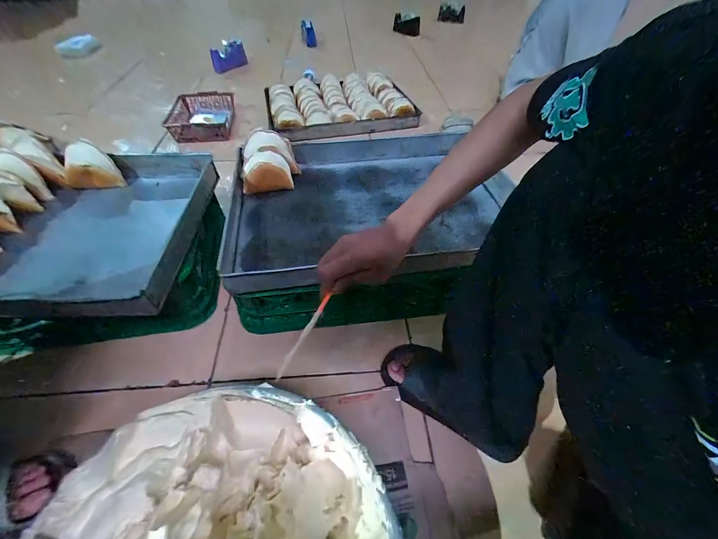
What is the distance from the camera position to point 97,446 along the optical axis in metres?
0.513

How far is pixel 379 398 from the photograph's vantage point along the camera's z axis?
1.827 ft

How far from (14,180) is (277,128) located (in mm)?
780

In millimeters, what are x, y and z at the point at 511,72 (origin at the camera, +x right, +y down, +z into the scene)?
(653, -839, 1288)

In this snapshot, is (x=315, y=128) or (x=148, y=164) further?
(x=315, y=128)

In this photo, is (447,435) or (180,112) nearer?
(447,435)

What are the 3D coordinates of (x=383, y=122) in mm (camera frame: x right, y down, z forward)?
(103, -605, 1245)

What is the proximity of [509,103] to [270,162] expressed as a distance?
500 millimetres

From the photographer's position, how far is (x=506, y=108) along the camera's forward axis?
1.246 ft

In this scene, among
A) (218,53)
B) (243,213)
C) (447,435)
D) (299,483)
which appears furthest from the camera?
(218,53)

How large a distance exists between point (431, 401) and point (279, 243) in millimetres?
416

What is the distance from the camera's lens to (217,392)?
1.319 feet

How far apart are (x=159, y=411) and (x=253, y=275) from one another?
22.1cm

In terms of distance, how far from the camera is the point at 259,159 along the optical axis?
68.8 centimetres

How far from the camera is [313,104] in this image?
1.235m

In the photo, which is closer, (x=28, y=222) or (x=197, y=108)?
(x=28, y=222)

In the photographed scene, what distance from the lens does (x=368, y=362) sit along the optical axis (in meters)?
0.628

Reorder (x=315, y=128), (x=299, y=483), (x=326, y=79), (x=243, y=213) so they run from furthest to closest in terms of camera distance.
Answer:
(x=326, y=79) → (x=315, y=128) → (x=243, y=213) → (x=299, y=483)

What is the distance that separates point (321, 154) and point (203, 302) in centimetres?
45.9

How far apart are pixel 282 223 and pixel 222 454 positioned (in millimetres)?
426

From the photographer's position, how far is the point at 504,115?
0.376 metres

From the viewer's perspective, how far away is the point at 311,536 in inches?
13.33

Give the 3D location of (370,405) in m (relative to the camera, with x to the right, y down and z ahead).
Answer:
(0.021, 0.247, 0.550)
